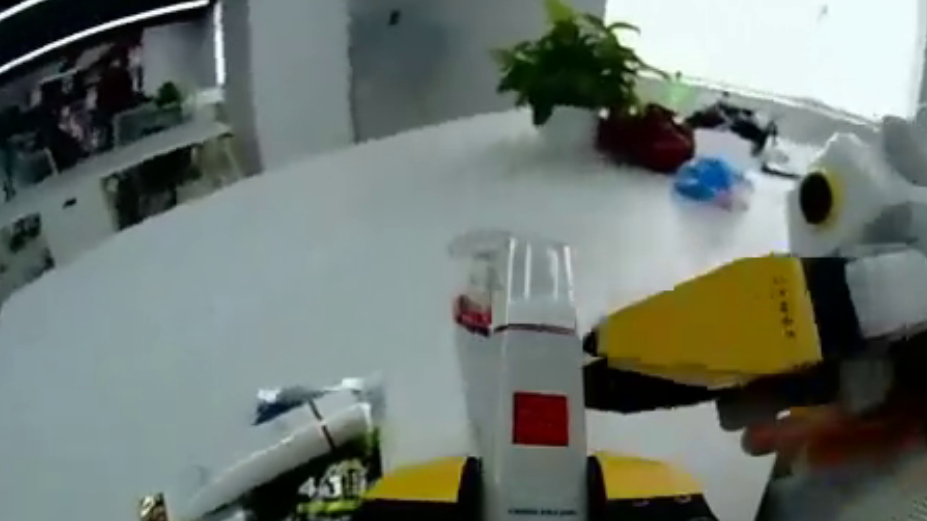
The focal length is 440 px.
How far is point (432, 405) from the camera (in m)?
0.35
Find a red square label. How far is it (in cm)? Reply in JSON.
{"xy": [538, 412], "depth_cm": 11.2}
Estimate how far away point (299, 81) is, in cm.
230.9
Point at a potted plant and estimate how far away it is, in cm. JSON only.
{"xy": [573, 75], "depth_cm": 86.2}
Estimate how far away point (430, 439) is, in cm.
31.9
